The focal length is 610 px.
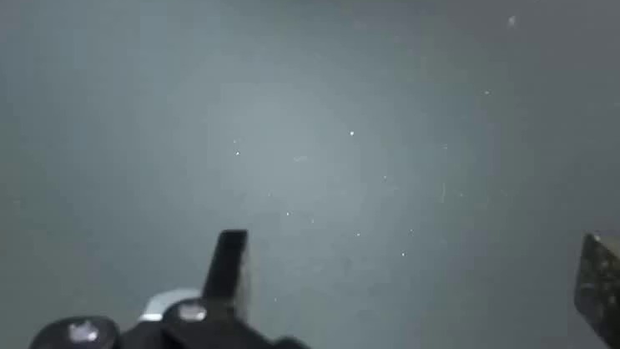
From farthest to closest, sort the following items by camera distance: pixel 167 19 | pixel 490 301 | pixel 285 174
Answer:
pixel 490 301
pixel 285 174
pixel 167 19

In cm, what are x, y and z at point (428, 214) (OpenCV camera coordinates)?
(11.6, 3.9, 60.3)

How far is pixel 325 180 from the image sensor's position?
1.929ft

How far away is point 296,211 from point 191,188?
10.4 cm

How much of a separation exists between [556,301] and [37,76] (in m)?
0.56

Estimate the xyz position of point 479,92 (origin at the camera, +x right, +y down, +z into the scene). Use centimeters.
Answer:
(15.5, -7.5, 56.6)

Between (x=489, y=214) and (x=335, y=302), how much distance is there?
0.583 feet

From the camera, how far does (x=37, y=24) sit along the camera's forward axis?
0.53 m

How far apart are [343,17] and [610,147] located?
0.929 ft

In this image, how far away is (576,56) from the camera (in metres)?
0.56

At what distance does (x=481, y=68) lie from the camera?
21.97 inches

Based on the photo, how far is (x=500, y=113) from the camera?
57.3 centimetres

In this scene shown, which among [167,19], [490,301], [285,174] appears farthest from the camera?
[490,301]

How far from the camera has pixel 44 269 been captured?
1.993 feet

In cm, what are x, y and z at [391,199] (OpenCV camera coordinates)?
(8.0, 2.5, 59.7)

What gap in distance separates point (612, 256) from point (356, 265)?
480 mm

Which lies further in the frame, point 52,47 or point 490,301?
point 490,301

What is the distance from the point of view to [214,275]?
0.424ft

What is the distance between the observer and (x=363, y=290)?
2.049ft

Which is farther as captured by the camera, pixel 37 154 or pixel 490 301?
pixel 490 301

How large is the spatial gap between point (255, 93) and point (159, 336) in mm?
461

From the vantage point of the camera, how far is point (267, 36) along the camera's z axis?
543mm
